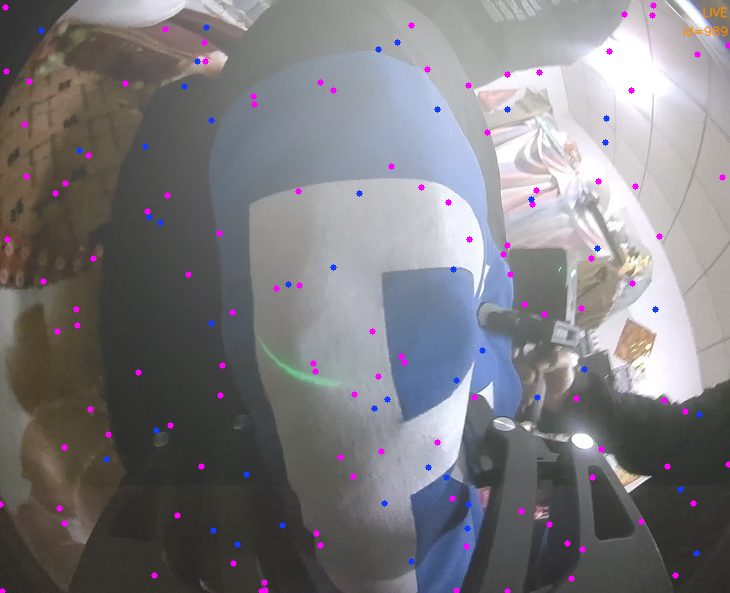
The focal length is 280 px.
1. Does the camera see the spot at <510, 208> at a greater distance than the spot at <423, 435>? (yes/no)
yes
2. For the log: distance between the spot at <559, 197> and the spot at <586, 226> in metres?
0.31 metres
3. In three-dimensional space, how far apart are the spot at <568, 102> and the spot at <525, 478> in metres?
3.72 metres
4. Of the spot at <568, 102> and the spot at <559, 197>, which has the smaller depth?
the spot at <559, 197>
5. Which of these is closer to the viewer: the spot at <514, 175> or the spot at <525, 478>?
the spot at <525, 478>
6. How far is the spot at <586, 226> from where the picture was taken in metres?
1.47 metres
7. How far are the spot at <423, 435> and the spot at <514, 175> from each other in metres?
2.41 metres
